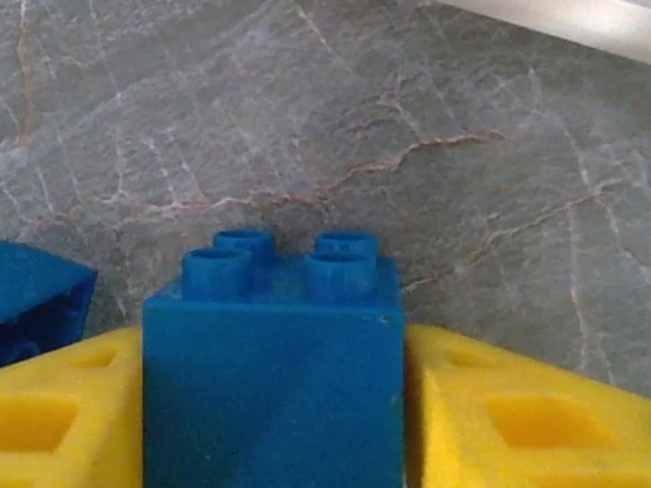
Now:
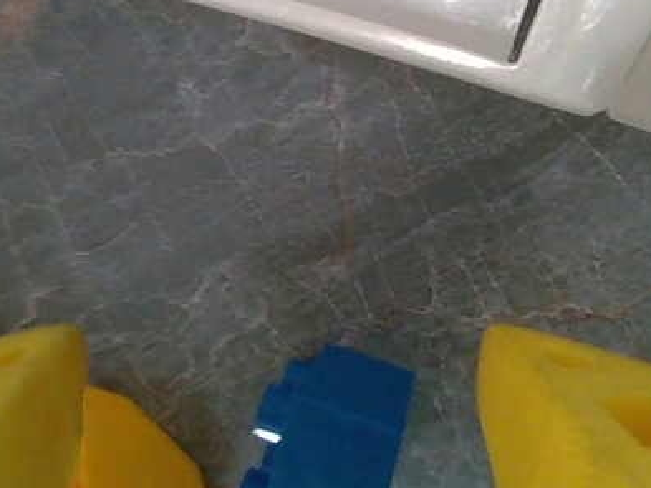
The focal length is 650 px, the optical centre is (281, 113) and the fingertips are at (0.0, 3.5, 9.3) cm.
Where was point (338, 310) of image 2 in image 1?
[17, 202]
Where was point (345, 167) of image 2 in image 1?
[27, 34]
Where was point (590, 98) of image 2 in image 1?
out of view
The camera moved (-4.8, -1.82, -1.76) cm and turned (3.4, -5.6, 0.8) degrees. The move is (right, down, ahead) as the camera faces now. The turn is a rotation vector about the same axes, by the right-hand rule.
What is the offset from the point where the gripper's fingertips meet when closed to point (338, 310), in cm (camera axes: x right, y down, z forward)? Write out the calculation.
Match in image 1: (17, 202)
Lens distortion: small
Without the rotation = (17, 202) rotated by (-3.4, 5.6, -0.8) degrees = (88, 241)
Parallax in x = 88 − 338 = -250 px
Pixels from centre = 88 − 281 = -193 px
Depth = (focal length × move right − pixels from centre × move ahead) ÷ parallax = (650 × (-4.8) − (-193) × (-1.76)) ÷ (-250) = (-3120 − 339.68) ÷ (-250) = -3459.68 ÷ (-250) = 13.8 cm
Right of the camera = (x − centre x) × depth ÷ focal length = (338 − 281) × 13.8 ÷ 650 = 1.2 cm
Down from the camera = (y − centre y) × depth ÷ focal length = (310 − 113) × 13.8 ÷ 650 = 4.2 cm
From the fingertips = (right, down, depth) − fingertips = (1.2, 4.2, 13.8) − (0.0, 3.5, 9.3) = (1.2, 0.7, 4.5) cm
Is that point where the fingertips would close? no
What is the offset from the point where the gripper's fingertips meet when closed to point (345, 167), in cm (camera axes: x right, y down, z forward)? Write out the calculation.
Match in image 1: (27, 34)
Lens distortion: small
Without the rotation = (27, 34) rotated by (-3.4, 5.6, -0.8) degrees = (98, 78)
Parallax in x = 98 − 345 = -247 px
Pixels from centre = 98 − 281 = -183 px
Depth = (focal length × move right − pixels from centre × move ahead) ÷ parallax = (650 × (-4.8) − (-183) × (-1.76)) ÷ (-247) = (-3120 − 322.08) ÷ (-247) = -3442.08 ÷ (-247) = 13.9 cm
Right of the camera = (x − centre x) × depth ÷ focal length = (345 − 281) × 13.9 ÷ 650 = 1.4 cm
Down from the camera = (y − centre y) × depth ÷ focal length = (167 − 113) × 13.9 ÷ 650 = 1.2 cm
From the fingertips = (right, down, depth) − fingertips = (1.4, 1.2, 13.9) − (0.0, 3.5, 9.3) = (1.4, -2.3, 4.6) cm
Is that point where the fingertips would close? no
